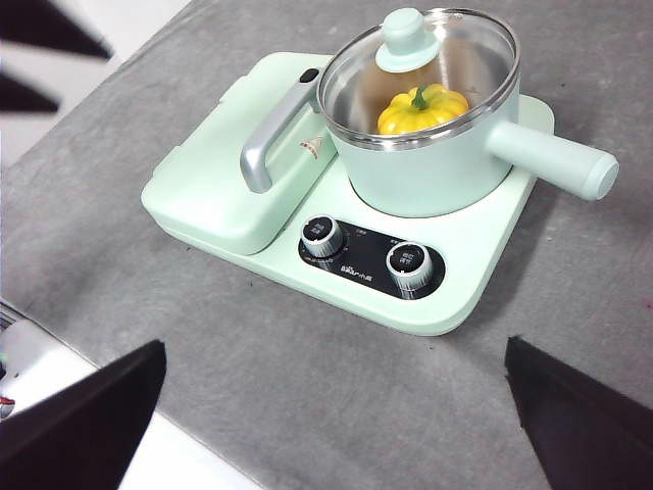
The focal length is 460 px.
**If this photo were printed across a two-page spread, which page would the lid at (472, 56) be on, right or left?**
Right

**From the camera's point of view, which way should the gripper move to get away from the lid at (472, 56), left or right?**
Left

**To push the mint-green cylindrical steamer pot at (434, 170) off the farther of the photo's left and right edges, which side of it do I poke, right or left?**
Right

